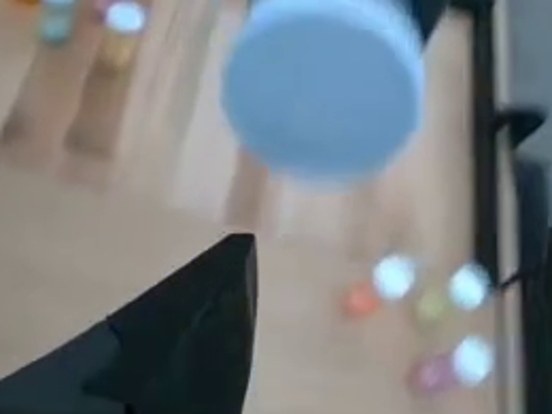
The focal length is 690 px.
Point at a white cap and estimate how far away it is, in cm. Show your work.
Pixel: (323, 69)
Edge pixels: (237, 42), (420, 115)
Apparent span = √((420 − 237)² + (115 − 42)²) = 197 px
Real span ≈ 2.5 cm
Distance from the camera = focal length × real span ÷ apparent span = 690 × 2.5 ÷ 197 = 8.8 cm
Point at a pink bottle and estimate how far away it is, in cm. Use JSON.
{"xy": [457, 370], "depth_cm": 44.3}
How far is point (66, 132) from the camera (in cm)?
52.3
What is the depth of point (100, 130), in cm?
53.5
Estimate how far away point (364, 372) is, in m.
0.482
